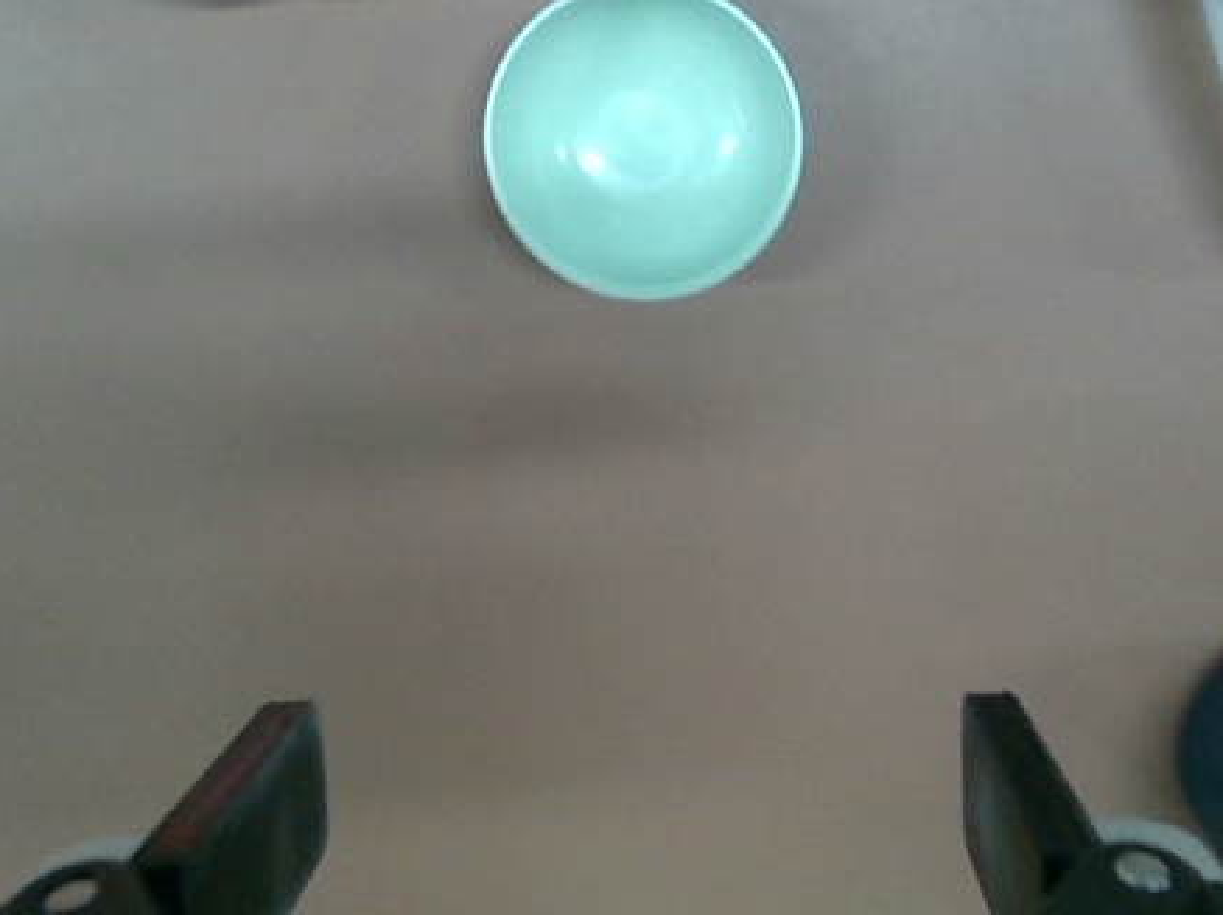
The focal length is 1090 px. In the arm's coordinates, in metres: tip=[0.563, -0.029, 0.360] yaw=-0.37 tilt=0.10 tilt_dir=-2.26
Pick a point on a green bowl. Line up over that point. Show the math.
Green bowl: pixel (645, 127)
Spot straight below the gripper: (711, 280)
Offset right in the image: about -0.030 m
Offset up in the image: about 0.073 m
Image right, in the arm's axes = (cos(yaw), sin(yaw)) = (cos(-0.37), sin(-0.37)) = (0.932, -0.362)
Image up, in the arm's axes = (-sin(yaw), cos(yaw)) = (0.362, 0.932)
Move = offset right * image right + offset up * image up = -0.030 * (0.932, -0.362) + 0.073 * (0.362, 0.932) = (-0.002, 0.079) m
Goal = tip + move = (0.563, -0.029) + (-0.002, 0.079) = (0.561, 0.050) m
Distance to move = sqrt((-0.002)^2 + 0.079^2) = 0.079 m
Lined up before the move (within 0.02 m)? 0.079 >= 0.02, so no
